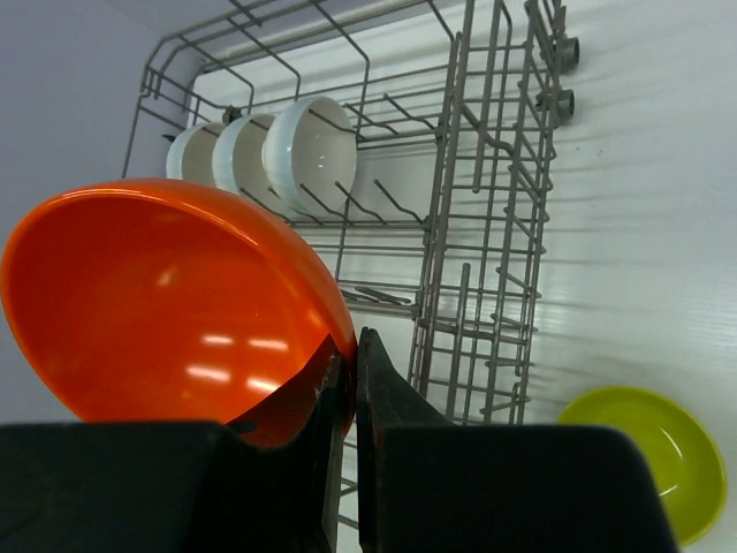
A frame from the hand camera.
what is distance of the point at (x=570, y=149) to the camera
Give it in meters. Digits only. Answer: 0.429
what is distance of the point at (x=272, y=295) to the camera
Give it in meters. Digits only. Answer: 0.171
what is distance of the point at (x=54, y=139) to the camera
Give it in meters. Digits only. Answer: 0.627
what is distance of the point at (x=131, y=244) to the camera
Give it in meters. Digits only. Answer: 0.155
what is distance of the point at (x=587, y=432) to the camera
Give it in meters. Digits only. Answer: 0.034
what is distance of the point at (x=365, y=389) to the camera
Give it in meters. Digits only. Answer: 0.093
